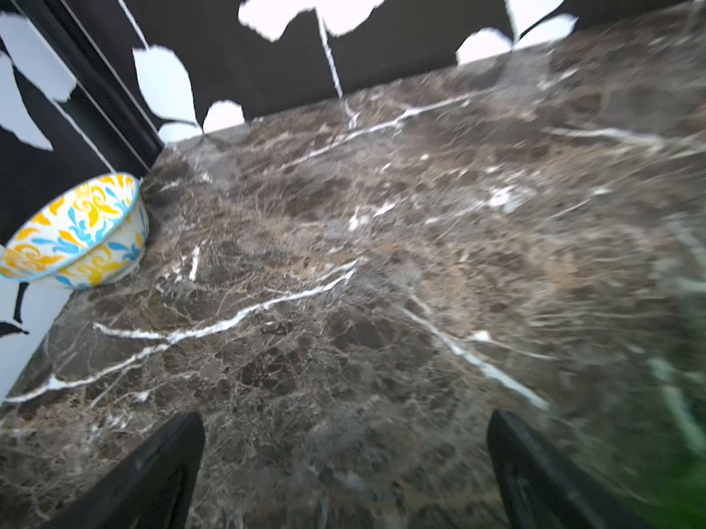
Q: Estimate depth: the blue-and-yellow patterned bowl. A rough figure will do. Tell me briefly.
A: About 30cm.
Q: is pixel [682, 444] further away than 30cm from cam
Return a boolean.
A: false
